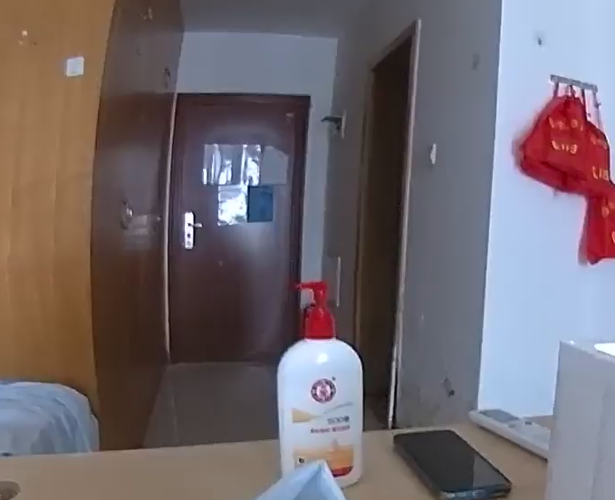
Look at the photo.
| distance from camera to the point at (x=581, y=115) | 1.69 metres. |
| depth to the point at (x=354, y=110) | 3.56 metres. |
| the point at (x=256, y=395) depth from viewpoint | 3.35 metres. |
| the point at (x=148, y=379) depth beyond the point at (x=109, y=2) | 1.38 metres. |
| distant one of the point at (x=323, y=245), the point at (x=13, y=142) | The point at (x=323, y=245). |
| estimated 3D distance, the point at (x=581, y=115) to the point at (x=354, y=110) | 2.01 metres. |
